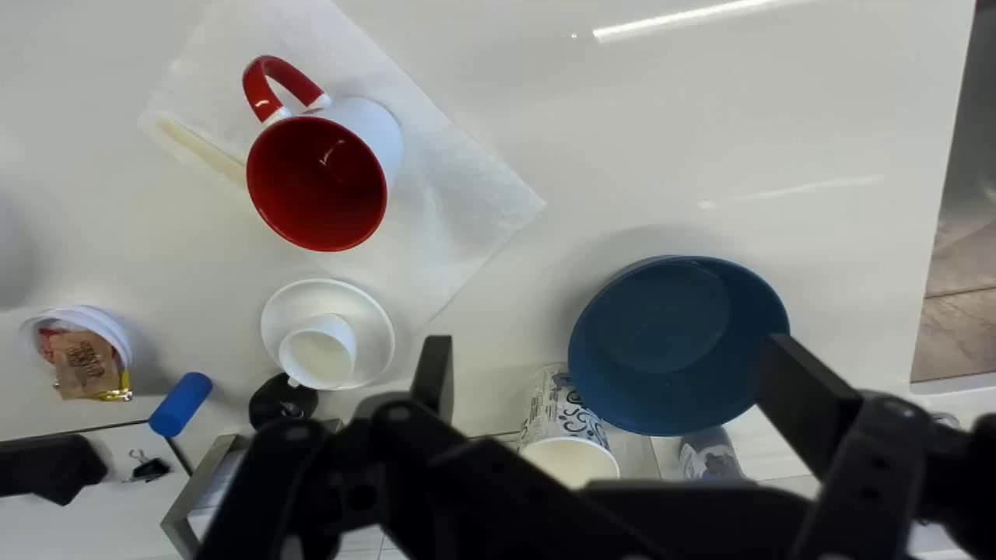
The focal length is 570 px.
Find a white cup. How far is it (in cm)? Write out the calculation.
Pixel: (316, 352)
Opposite edges: (314, 317), (320, 389)
Apparent size = sqrt((320 - 314)**2 + (389 - 317)**2) = 72 px
Physical size ~ 6.6 cm
Distance = focal length * physical size / apparent size = 570 * 6.6 / 72 = 52.2 cm
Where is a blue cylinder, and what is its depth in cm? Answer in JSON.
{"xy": [171, 417], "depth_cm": 51.6}
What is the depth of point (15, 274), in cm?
51.8
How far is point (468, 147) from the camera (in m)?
0.45
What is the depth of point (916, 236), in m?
0.48
